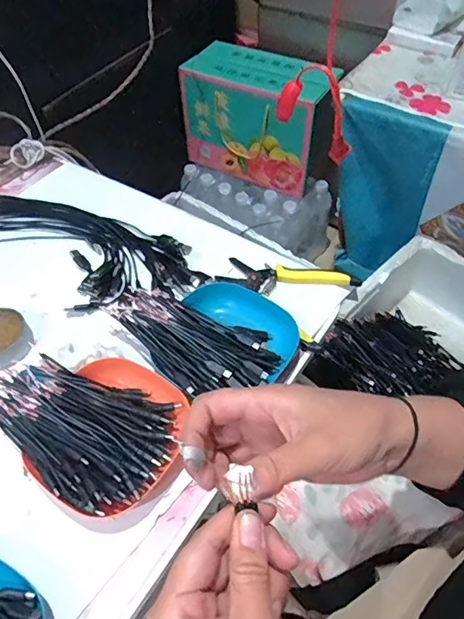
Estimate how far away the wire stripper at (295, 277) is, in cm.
55.3
